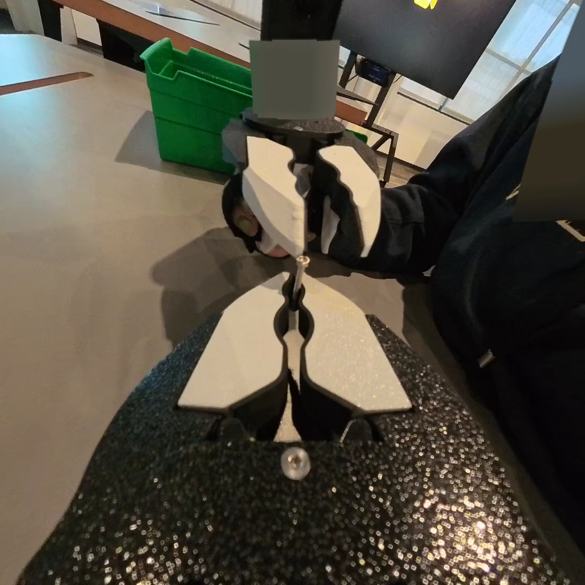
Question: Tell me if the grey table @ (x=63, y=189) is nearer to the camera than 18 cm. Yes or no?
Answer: no

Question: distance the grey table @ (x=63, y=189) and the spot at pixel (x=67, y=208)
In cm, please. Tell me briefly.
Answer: The estimated distance from the spot at pixel (x=67, y=208) to the grey table @ (x=63, y=189) is 3.2 cm.

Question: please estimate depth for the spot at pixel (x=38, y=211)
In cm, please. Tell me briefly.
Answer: Along the camera's viewing axis, the spot at pixel (x=38, y=211) is 20.8 cm out.

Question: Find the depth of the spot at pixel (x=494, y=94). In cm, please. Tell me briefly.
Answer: The spot at pixel (x=494, y=94) lies at roughly 329.5 cm from the camera.

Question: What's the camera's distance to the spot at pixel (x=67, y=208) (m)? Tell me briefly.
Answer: Measured from the camera, the spot at pixel (x=67, y=208) is 0.221 m away.

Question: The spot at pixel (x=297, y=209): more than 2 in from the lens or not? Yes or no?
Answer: yes

